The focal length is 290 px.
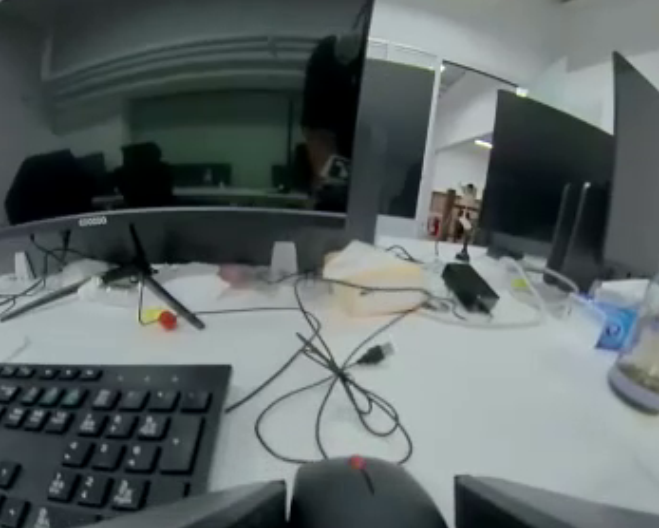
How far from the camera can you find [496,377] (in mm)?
232

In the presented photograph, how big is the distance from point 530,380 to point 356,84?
13.96 inches

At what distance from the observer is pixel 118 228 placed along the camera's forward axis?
1.472 feet

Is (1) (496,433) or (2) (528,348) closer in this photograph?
(1) (496,433)

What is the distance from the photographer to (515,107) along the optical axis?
2.044 ft

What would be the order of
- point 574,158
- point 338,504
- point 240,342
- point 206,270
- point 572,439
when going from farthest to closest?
point 574,158
point 206,270
point 240,342
point 572,439
point 338,504

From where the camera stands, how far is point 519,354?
276 millimetres

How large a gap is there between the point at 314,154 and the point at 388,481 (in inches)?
12.22

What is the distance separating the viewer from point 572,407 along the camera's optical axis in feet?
0.608

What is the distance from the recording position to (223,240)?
1.584 feet

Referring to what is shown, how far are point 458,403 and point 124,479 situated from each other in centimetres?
23.0

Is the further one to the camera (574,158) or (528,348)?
(574,158)

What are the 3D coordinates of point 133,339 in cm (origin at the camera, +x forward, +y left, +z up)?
(27.2, 21.0, -6.8)

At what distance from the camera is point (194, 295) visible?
36.6 cm

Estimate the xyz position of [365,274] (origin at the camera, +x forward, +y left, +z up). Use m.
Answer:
(0.337, -0.042, -0.012)

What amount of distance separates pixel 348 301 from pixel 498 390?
0.193 m

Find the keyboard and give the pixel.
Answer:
(37, 430)

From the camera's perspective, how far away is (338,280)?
1.107 feet
